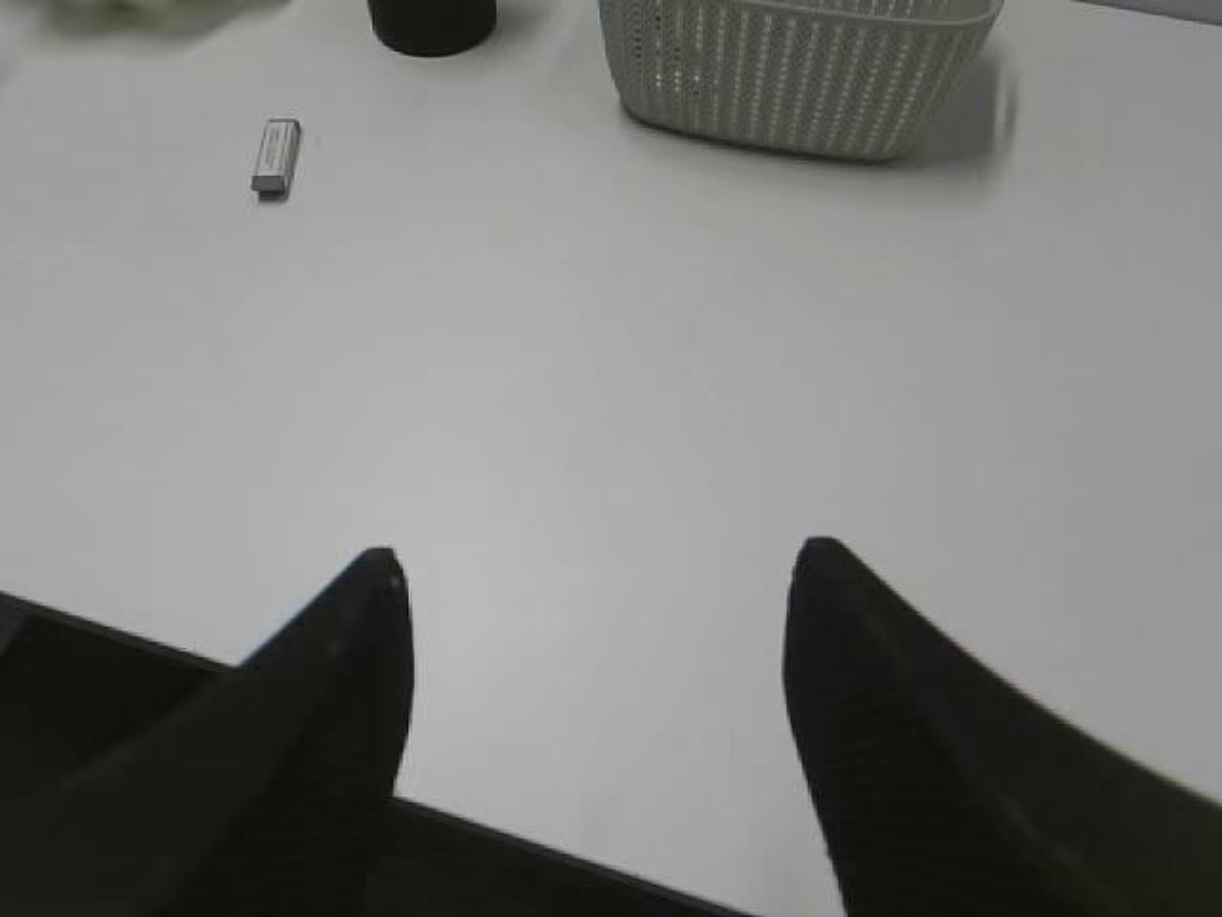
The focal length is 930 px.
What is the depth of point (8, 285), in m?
0.457
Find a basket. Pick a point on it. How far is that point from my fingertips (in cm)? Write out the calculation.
Where the fingertips would meet: at (605, 620), depth ≈ 12.1 cm
Basket: at (829, 77), depth ≈ 46.6 cm
Forward = object depth - fingertip depth = 46.6 - 12.1 = 34.5 cm
Right of the fingertips ≈ 10.7 cm
Down from the fingertips ≈ -19.7 cm
Total distance = √(forward² + right² + down²) = √(34.5² + 10.7² + (-19.7)²) = 41.1 cm
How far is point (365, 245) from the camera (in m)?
0.474
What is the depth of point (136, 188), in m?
0.496
